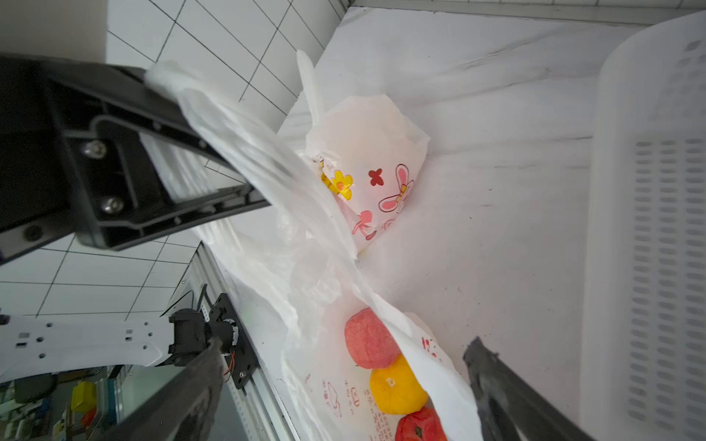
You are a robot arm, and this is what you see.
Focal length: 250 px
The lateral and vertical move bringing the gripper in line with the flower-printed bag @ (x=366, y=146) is 2.9 centimetres right and 2.4 centimetres up.
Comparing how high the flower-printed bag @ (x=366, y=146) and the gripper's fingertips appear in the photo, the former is higher.
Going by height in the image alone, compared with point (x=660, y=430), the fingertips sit higher.
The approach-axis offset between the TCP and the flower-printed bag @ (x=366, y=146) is 27.3 centimetres.
